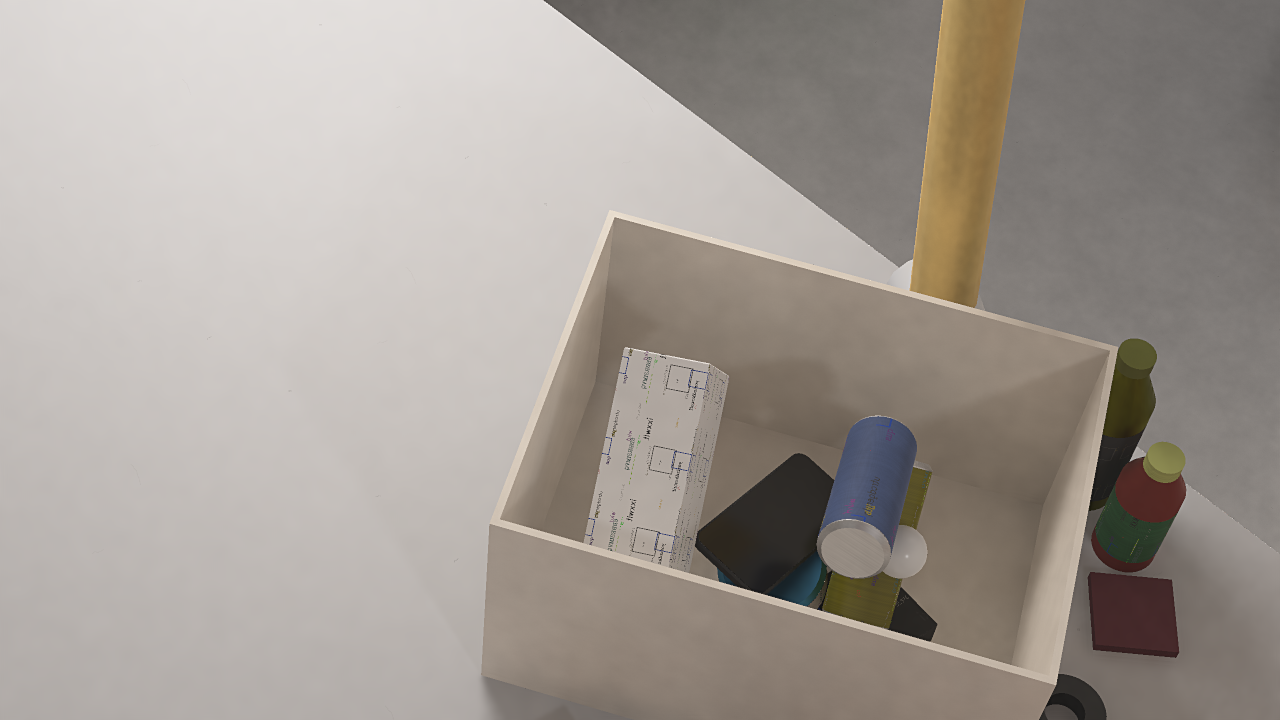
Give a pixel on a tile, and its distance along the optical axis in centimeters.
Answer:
(1133,614), 176.0 centimeters

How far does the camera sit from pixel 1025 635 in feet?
5.536

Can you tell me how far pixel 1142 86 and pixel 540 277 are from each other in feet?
4.607

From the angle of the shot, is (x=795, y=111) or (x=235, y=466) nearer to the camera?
(x=235, y=466)

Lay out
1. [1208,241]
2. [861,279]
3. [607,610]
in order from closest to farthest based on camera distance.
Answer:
[607,610]
[861,279]
[1208,241]

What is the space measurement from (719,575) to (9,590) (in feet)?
1.805

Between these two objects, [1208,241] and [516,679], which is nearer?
[516,679]

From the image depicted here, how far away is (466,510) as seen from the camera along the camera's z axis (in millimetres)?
1776

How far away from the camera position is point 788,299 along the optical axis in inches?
67.11

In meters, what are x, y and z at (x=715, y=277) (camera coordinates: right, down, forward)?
(0.059, -0.064, 1.708)

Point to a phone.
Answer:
[769,526]

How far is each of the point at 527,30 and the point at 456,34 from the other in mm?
68

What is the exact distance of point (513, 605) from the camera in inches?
62.63

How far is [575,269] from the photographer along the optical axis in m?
1.933

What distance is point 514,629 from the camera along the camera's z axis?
1.618 m

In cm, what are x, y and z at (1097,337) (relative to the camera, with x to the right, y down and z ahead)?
(57.9, -2.8, 277.5)

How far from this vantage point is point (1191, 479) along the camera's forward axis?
2.657m

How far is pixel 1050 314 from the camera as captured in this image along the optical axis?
2791mm

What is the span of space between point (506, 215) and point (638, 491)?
1.524ft
